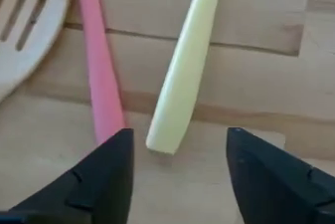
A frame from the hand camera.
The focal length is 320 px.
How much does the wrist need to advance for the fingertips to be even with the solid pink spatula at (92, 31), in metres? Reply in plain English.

The solid pink spatula at (92, 31) lies ahead of the gripper tips, along the gripper axis, by 0.088 metres.

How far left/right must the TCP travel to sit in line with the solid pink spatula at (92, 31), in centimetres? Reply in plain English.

Measured sideways from the fingers, the position of the solid pink spatula at (92, 31) is 4.7 centimetres to the left.

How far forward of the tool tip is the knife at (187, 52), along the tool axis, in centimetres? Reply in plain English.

Projected onto the approach axis, the distance from the fingertips to the knife at (187, 52) comes to 7.5 centimetres.

